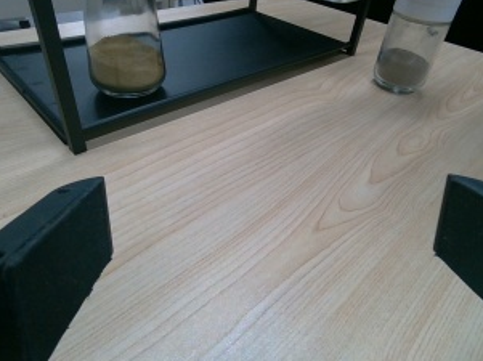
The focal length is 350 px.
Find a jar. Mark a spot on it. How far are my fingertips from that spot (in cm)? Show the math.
Where the fingertips would meet: at (267, 188), depth ≈ 11.2 cm
Jar: at (121, 15), depth ≈ 27.2 cm
Ahead = object depth − fingertip depth = 27.2 − 11.2 = 16.0 cm
Right of the fingertips ≈ -10.0 cm
Down from the fingertips ≈ -12.7 cm
Straight-line distance = √(ahead² + right² + down²) = √(16.0² + (-10.0)² + (-12.7)²) = 22.7 cm
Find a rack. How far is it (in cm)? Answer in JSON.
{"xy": [55, 77], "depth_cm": 22.8}
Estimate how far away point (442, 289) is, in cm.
19.3
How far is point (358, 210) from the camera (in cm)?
23.8
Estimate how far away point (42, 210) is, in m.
0.072
